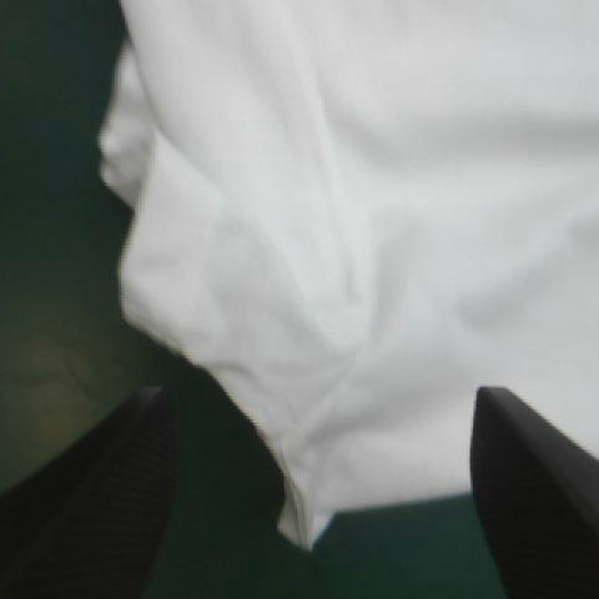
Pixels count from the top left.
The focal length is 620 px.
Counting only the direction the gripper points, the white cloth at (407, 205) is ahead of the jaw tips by 11 cm.
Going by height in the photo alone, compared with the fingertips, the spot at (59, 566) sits lower.
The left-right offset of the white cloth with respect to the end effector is 3 cm right.
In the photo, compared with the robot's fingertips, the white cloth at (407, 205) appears higher.
